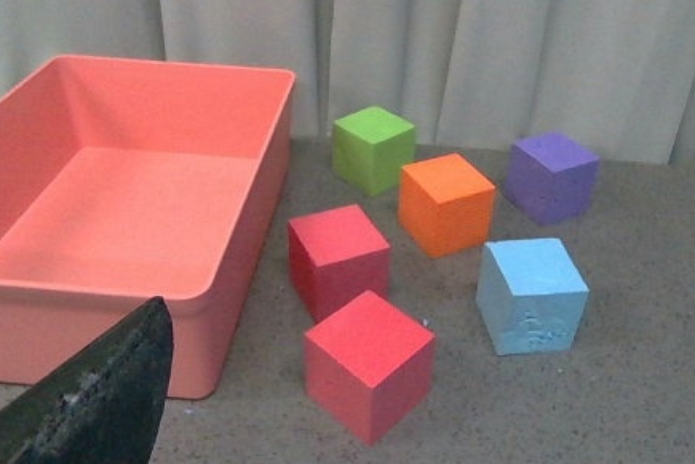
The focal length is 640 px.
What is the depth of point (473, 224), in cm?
56.0
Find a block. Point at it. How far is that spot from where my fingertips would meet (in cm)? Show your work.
Where the fingertips would meet: pixel (439, 322), depth ≈ 10.2 cm
Block: pixel (366, 352), depth ≈ 38.8 cm
Forward = object depth - fingertip depth = 38.8 - 10.2 = 28.6 cm
Right of the fingertips ≈ -1.5 cm
Down from the fingertips ≈ 7.0 cm
Total distance = √(forward² + right² + down²) = √(28.6² + (-1.5)² + 7.0²) = 29.5 cm
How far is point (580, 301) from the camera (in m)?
0.447
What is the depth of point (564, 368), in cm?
46.0
